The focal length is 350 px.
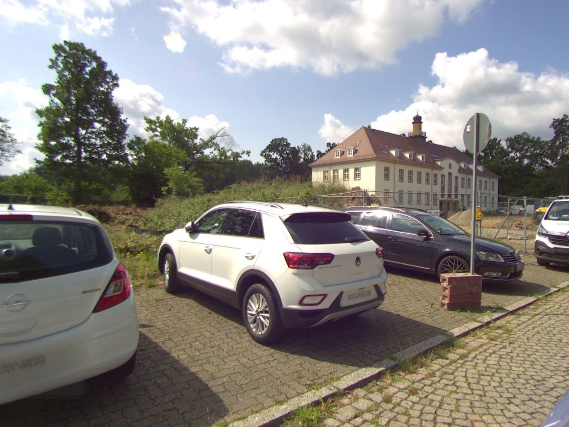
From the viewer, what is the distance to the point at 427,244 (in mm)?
7286

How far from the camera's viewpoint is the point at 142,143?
53108 millimetres

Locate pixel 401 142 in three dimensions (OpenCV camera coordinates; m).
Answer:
(23.89, -13.98, 70.71)

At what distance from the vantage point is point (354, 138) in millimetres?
66465

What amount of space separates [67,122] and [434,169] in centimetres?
6210

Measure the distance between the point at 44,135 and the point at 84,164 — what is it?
20.3ft

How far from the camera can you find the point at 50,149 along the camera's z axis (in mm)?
47370

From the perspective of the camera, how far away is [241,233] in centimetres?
453

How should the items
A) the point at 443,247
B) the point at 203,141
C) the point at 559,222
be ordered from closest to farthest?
the point at 443,247 < the point at 559,222 < the point at 203,141

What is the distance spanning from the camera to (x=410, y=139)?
75644 millimetres

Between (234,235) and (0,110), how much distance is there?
1751 inches

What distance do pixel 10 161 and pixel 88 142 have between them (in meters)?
9.42

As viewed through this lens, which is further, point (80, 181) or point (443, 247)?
point (80, 181)

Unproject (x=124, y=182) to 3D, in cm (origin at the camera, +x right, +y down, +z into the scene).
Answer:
(-2253, -426, 5097)

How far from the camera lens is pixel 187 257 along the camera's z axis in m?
5.45

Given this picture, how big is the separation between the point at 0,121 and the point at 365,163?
159 ft

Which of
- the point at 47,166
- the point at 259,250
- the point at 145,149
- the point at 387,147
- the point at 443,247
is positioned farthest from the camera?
the point at 387,147

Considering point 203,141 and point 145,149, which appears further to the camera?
point 203,141

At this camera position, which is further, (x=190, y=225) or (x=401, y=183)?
(x=401, y=183)

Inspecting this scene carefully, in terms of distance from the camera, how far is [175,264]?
584 cm

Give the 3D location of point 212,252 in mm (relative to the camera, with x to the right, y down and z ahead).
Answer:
(-973, 509, 4875)

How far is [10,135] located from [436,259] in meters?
45.2

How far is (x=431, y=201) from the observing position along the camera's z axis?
68.5 meters
